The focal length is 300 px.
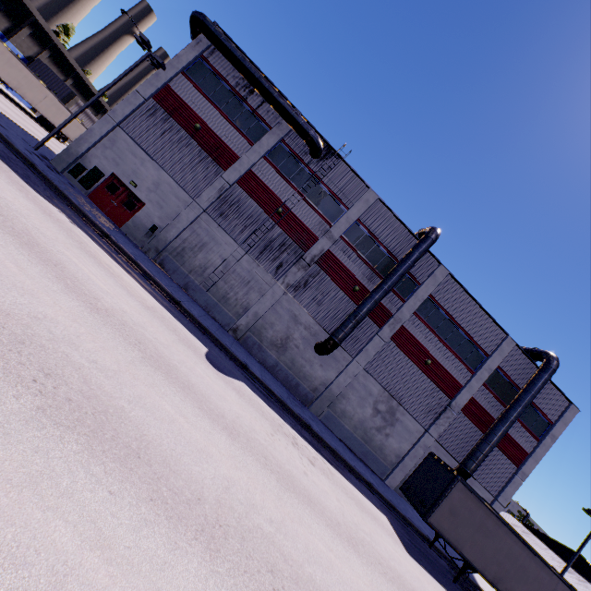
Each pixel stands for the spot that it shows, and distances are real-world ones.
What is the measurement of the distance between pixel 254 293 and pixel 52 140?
33702mm

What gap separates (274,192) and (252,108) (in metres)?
6.24

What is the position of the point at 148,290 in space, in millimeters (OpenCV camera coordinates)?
(-6908, -238, 13859)

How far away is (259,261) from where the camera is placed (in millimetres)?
21156

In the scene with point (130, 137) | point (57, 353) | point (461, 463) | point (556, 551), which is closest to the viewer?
point (57, 353)

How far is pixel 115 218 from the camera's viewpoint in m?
20.0

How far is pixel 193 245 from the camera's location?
2058 cm

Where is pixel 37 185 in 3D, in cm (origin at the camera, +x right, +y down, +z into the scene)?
(-1174, -502, 1344)

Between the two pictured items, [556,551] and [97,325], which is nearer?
[97,325]

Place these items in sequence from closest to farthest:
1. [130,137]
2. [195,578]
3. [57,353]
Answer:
[195,578], [57,353], [130,137]

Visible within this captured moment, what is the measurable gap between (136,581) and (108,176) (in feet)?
75.0

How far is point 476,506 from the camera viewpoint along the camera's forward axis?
14.9 m

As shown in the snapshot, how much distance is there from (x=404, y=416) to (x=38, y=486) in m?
23.2

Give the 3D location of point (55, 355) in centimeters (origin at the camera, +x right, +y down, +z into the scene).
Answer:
(-422, 106, 520)

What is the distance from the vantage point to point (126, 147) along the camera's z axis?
792 inches

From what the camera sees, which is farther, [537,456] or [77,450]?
[537,456]

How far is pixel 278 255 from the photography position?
21.4 meters

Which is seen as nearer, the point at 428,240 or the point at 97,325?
the point at 97,325

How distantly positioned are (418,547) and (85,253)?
20.6 metres

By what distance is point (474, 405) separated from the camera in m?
23.2

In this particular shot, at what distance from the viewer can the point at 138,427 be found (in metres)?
5.40

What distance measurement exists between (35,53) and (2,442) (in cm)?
6860

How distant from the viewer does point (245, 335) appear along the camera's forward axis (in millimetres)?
20922
